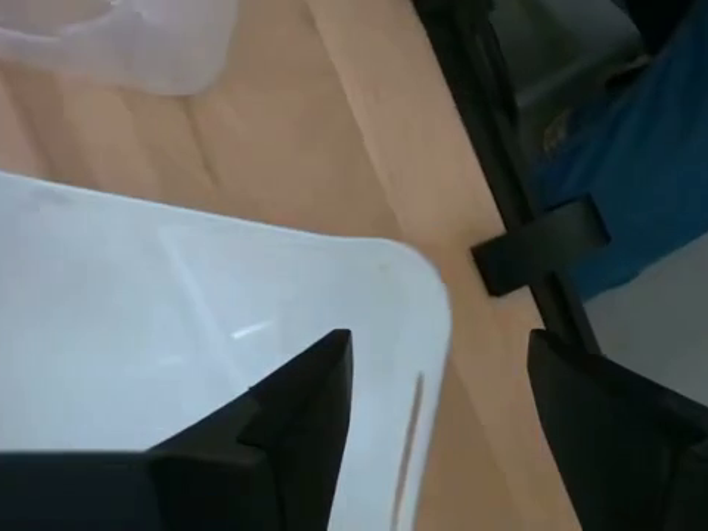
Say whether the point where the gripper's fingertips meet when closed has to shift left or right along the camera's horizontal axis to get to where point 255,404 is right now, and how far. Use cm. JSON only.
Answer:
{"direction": "left", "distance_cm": 3.5}

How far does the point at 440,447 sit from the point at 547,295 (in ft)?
0.289

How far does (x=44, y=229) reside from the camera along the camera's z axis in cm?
22.9

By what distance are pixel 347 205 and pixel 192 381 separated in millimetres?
108

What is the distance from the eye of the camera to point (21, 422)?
9.12 inches

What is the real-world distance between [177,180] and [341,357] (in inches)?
6.49

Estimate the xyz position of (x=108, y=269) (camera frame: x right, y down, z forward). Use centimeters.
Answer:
(-11.1, 0.2, 22.8)

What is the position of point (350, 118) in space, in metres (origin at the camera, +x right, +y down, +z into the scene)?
(-0.001, -0.068, 0.223)

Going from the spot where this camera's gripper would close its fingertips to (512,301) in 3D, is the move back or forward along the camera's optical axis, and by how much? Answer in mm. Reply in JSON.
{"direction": "forward", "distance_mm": 112}

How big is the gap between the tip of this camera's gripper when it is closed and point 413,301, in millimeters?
114

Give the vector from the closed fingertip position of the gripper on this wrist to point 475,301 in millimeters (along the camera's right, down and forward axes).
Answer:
(37, -3, 113)

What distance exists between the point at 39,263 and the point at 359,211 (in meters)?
0.148

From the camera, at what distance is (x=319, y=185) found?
8.81 inches

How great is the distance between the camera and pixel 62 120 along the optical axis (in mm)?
228

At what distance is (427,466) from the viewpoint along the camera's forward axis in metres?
0.223

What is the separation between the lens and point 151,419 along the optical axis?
0.750 feet

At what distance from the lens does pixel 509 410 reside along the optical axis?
8.69 inches

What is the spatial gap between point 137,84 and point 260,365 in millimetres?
139

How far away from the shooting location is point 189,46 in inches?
8.86

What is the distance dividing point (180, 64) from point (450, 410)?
203mm

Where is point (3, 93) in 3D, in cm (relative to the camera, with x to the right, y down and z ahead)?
(-15.7, -7.7, 22.9)

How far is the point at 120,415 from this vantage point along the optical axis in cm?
22.9
